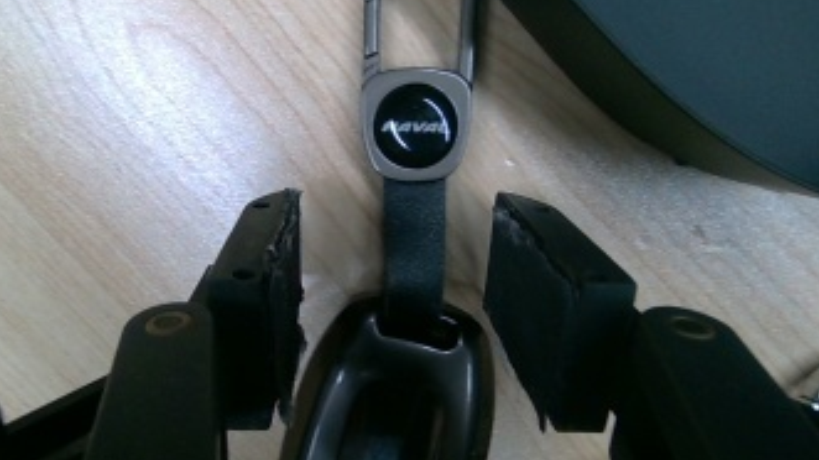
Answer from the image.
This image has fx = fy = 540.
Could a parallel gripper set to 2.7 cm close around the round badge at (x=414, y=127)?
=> yes
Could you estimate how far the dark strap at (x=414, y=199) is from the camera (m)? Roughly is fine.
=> 0.09 m
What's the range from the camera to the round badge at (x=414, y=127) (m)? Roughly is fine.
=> 0.09 m
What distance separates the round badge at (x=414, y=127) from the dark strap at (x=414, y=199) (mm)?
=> 12 mm
